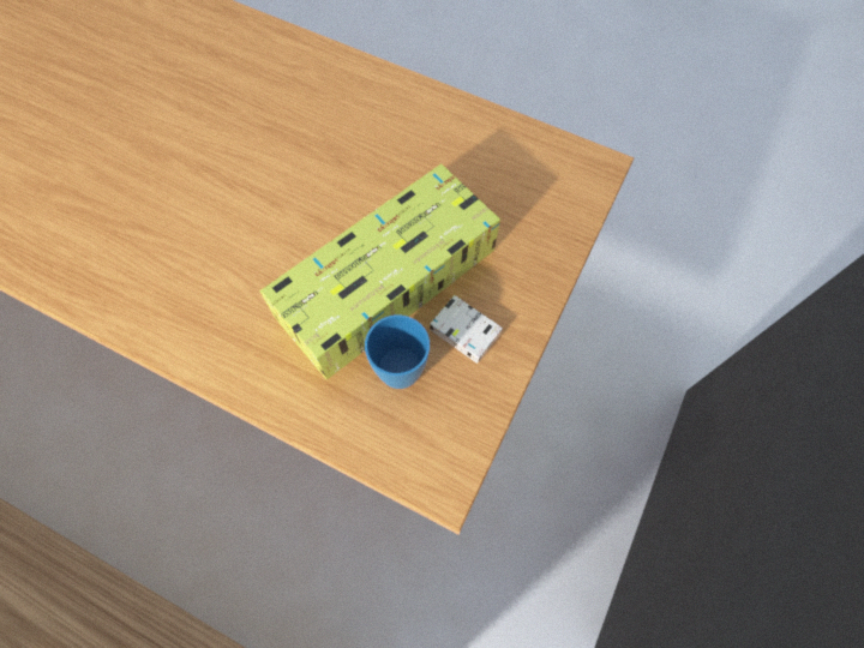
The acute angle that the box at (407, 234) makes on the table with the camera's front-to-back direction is 48 deg.
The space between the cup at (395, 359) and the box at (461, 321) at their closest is 1.2 in.
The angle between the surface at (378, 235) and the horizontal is 0 deg.
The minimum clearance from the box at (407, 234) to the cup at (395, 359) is 0.4 in.
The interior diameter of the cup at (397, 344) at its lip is 2.4 in.
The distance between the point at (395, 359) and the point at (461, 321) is 3.4 in.
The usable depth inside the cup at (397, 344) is 2.6 in.
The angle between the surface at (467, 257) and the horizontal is 90 deg.
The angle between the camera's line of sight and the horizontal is 66 deg.
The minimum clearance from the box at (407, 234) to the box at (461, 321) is 0.7 in.
